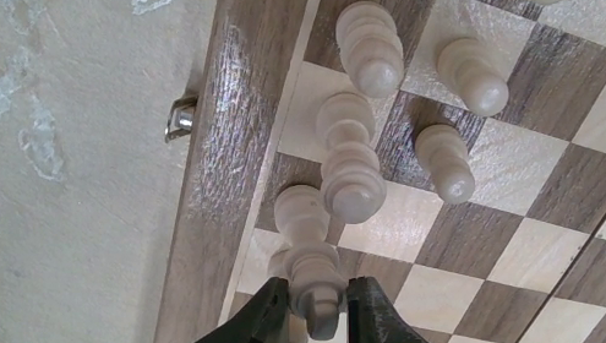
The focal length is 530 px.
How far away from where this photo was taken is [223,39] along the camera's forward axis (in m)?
0.15

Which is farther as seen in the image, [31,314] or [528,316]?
[31,314]

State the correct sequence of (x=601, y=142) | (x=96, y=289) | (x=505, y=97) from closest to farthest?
(x=505, y=97), (x=601, y=142), (x=96, y=289)

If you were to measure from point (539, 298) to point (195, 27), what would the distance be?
0.16 metres

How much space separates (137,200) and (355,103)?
0.328 feet

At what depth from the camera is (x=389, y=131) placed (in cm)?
16.3

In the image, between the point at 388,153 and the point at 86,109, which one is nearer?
the point at 388,153

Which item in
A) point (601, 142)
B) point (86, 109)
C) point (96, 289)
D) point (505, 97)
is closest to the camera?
point (505, 97)

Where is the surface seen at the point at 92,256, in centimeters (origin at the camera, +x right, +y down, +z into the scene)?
(-8.5, 3.5, 22.2)

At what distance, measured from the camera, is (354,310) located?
0.367 ft

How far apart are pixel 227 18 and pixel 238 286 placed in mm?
97

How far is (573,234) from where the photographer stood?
0.18m

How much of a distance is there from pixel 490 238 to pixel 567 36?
74mm

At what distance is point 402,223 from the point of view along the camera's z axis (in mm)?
181

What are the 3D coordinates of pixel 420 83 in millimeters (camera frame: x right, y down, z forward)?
(35, -26, 155)

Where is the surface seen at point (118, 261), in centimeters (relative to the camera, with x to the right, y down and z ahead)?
(-7.5, 3.7, 22.3)

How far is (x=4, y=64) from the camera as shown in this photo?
0.18 meters

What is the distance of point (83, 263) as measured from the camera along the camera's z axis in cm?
22.4

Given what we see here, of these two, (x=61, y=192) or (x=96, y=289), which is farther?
(x=96, y=289)

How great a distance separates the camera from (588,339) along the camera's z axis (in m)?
0.21

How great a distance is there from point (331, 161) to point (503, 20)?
0.216ft

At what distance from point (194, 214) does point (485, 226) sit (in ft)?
0.33

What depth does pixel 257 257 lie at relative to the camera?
18.9 cm
